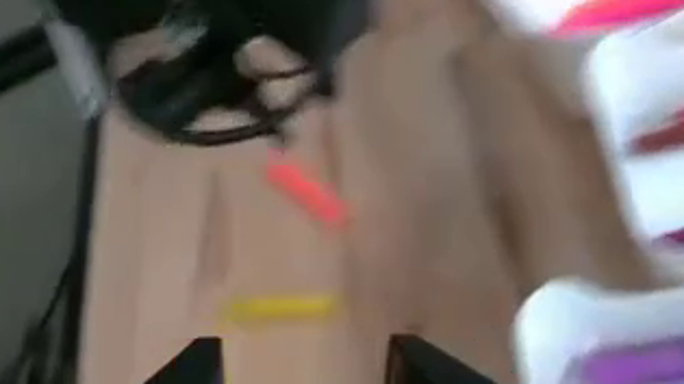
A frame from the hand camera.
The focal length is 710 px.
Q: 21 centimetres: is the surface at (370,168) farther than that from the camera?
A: yes
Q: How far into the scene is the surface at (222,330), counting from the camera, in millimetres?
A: The camera is 469 millimetres from the surface at (222,330).
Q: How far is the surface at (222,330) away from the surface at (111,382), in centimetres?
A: They're about 9 centimetres apart.
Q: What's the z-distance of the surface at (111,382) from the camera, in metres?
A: Maybe 0.48 metres.
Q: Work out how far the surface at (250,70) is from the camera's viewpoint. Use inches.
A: The camera is 15 inches from the surface at (250,70).
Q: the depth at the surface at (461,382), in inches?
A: I'd estimate 3 inches.
